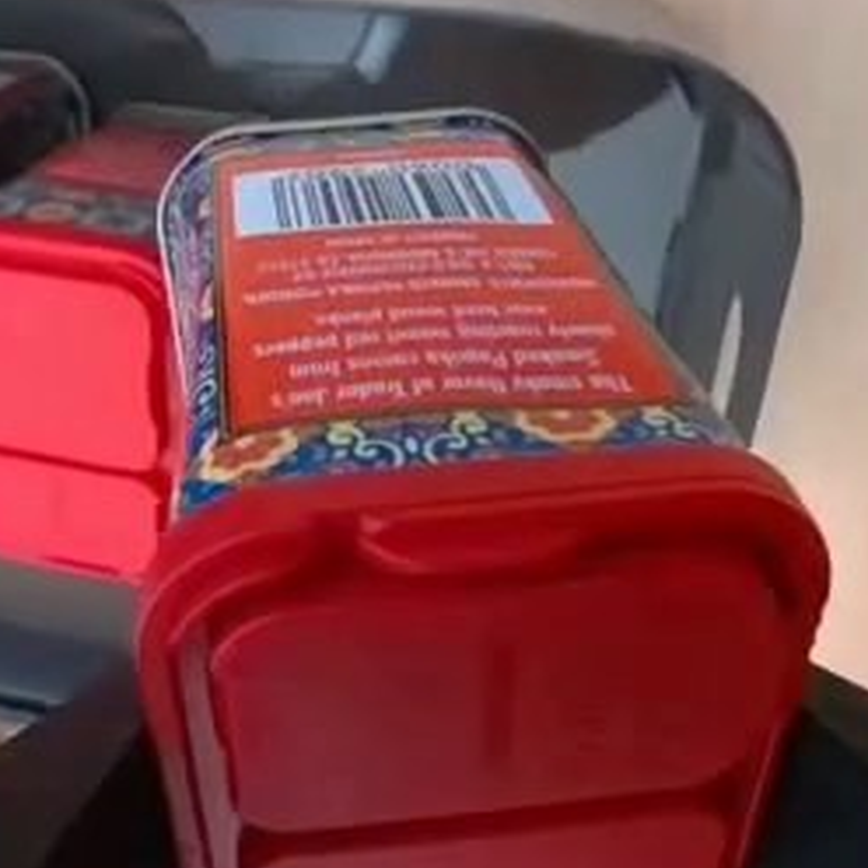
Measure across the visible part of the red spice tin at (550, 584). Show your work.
Physical span ≈ 4.5 cm
Endpoints: (142, 609), (827, 568)
Apparent span = sqrt((827 - 142)^2 + (609 - 568)^2) = 686 px
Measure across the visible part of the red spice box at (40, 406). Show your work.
Physical span ≈ 7.5 cm
Endpoints: (19, 559), (77, 140)
Apparent span = sqrt((77 - 19)^2 + (559 - 140)^2) = 423 px
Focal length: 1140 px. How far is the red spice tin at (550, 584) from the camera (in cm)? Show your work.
Distance from the camera = focal length * physical span / apparent span = 1140 * 4.5 / 686 = 7.5 cm
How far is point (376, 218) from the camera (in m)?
0.107
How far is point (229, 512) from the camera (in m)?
0.072
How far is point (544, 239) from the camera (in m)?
0.102
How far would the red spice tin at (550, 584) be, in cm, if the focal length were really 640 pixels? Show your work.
Distance from the camera = focal length * physical span / apparent span = 640 * 4.5 / 686 = 4.2 cm
